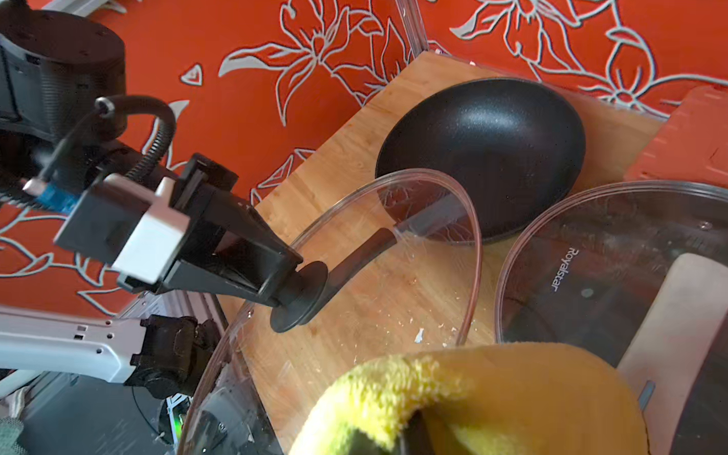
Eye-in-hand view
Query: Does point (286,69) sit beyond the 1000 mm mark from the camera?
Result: no
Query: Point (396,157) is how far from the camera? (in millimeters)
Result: 596
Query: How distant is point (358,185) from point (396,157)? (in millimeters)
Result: 128
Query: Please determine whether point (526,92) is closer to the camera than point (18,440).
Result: yes
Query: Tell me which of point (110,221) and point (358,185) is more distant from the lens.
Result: point (358,185)
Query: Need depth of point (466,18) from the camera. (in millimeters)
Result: 703
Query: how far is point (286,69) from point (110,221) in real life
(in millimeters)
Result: 631
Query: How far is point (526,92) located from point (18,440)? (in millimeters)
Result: 1095
